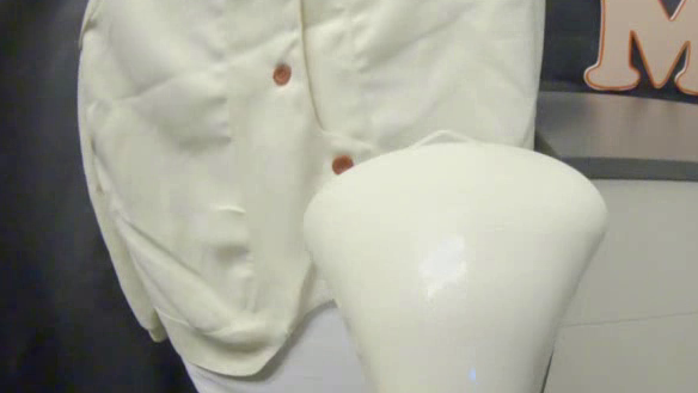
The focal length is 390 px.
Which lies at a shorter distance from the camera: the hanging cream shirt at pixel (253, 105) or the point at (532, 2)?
the point at (532, 2)
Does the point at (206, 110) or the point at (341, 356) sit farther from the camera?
the point at (341, 356)
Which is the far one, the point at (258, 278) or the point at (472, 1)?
the point at (258, 278)
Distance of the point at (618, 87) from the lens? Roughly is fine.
52 cm
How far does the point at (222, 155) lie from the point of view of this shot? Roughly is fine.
24 cm
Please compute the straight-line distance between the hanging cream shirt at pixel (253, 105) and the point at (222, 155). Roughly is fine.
4 cm
